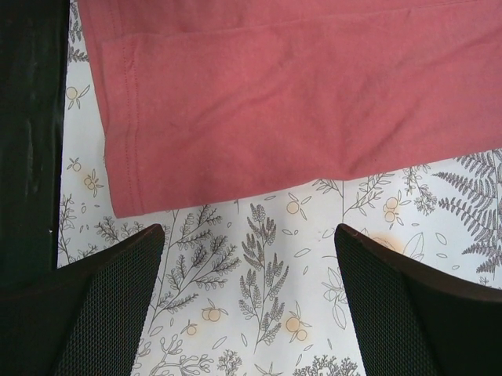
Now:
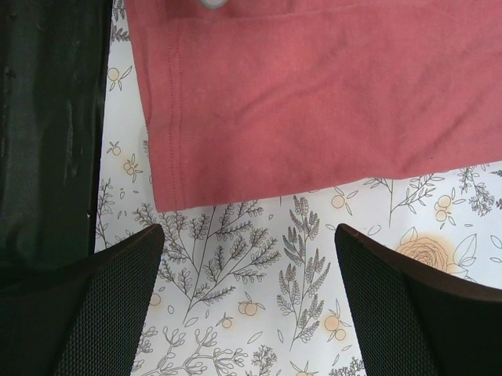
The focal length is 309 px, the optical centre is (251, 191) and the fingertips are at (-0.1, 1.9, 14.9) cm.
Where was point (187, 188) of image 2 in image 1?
[144, 194]
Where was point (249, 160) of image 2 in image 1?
[204, 165]
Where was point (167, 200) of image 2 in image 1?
[125, 205]
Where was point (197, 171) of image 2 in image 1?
[153, 178]
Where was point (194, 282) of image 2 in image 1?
[157, 291]
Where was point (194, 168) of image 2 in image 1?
[150, 174]
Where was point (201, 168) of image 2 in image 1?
[157, 174]
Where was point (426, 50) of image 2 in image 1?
[366, 61]
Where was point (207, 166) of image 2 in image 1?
[163, 172]
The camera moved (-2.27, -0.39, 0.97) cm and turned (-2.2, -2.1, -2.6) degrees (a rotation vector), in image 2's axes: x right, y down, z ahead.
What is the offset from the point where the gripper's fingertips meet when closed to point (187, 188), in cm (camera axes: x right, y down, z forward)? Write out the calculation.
In image 1: (144, 194)
Lens distortion: small
Corrected for the turn = (144, 194) rotated by (2.2, 2.1, 2.6) degrees = (157, 178)
Parallax in x = 157 - 187 = -30 px
Pixels from centre = 157 - 251 = -94 px
Depth = (focal length × move right - pixels from centre × move ahead) / parallax = (309 × (-2.27) - (-94) × 0.97) / (-30) = (-701.43 - (-91.18)) / (-30) = -610.25 / (-30) = 20.3 cm
Right of the camera = (x - centre x) × depth / focal length = (187 - 251) × 20.3 / 309 = -4.2 cm
Down from the camera = (y - centre y) × depth / focal length = (188 - 191) × 20.3 / 309 = -0.2 cm
From the fingertips = (right, down, depth) - fingertips = (-4.2, -0.2, 20.3) - (-0.1, 1.9, 14.9) = (-4.1, -2.1, 5.4) cm
Between the fingers? no
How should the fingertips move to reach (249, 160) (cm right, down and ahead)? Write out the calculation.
In image 1: (204, 165)
Lens distortion: small
Corrected for the turn = (204, 165) rotated by (2.2, 2.1, 2.6) degrees = (217, 151)
Parallax in x = 217 - 249 = -32 px
Pixels from centre = 217 - 251 = -34 px
Depth = (focal length × move right - pixels from centre × move ahead) / parallax = (309 × (-2.27) - (-34) × 0.97) / (-32) = (-701.43 - (-32.98)) / (-32) = -668.45 / (-32) = 20.9 cm
Right of the camera = (x - centre x) × depth / focal length = (249 - 251) × 20.9 / 309 = -0.1 cm
Down from the camera = (y - centre y) × depth / focal length = (160 - 191) × 20.9 / 309 = -2.1 cm
From the fingertips = (right, down, depth) - fingertips = (-0.1, -2.1, 20.9) - (-0.1, 1.9, 14.9) = (0.0, -4.0, 6.0) cm
Between the fingers? no
